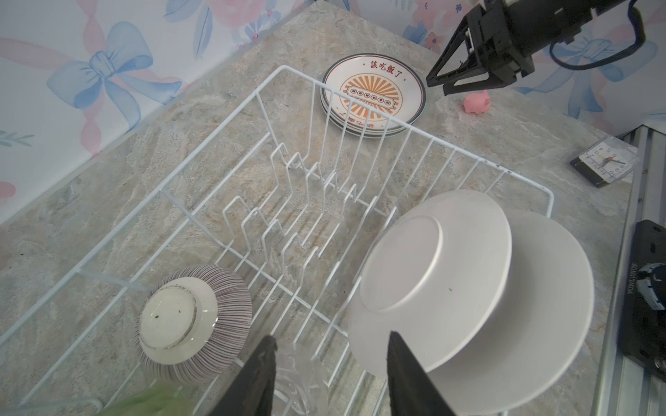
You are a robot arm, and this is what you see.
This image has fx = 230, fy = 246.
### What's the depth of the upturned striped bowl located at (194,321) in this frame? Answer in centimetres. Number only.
20.9

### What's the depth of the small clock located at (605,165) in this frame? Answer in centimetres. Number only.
36.2

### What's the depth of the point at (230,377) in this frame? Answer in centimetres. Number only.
25.8

